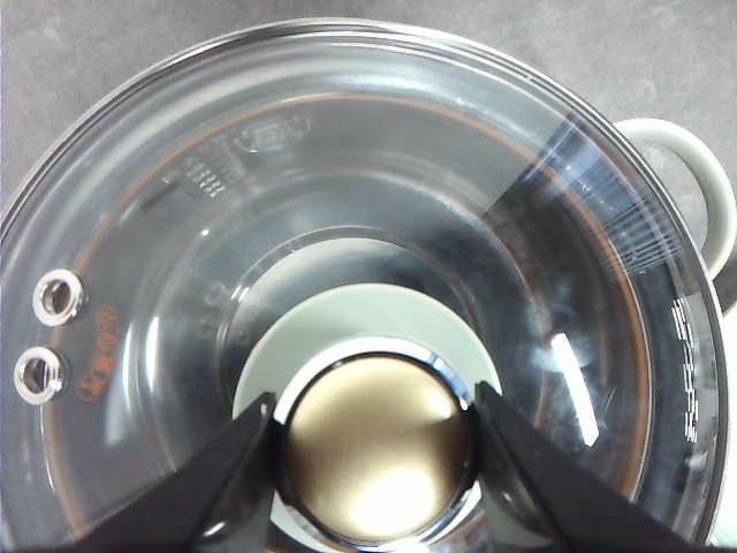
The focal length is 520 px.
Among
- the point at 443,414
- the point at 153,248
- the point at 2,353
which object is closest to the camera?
the point at 443,414

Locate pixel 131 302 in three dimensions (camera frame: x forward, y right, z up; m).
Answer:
(0.211, -0.101, -0.011)

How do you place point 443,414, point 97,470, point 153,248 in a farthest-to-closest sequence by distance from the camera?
point 153,248
point 97,470
point 443,414

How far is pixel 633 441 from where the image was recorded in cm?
19.2

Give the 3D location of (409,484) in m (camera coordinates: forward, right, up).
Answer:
(0.109, 0.005, -0.043)

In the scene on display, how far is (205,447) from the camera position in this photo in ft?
0.316

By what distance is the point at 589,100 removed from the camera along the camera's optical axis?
32.1 cm

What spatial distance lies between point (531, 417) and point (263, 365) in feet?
0.552

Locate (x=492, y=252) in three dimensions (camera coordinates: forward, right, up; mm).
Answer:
(269, 56, 12)

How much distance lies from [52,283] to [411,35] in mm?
137

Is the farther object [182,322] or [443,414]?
[182,322]

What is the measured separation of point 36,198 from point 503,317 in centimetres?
21.0

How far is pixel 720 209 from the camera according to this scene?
7.71 inches

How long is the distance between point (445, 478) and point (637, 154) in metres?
0.128

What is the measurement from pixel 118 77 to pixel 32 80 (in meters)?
0.047

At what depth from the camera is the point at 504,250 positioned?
262 millimetres

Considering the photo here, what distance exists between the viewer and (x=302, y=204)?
0.825 feet

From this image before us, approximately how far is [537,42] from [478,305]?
169 mm

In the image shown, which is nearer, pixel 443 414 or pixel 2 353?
pixel 443 414

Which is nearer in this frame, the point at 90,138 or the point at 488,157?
the point at 90,138

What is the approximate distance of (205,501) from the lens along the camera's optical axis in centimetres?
8.1

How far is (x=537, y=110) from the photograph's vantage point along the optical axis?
17.7 cm

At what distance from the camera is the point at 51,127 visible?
0.296 meters
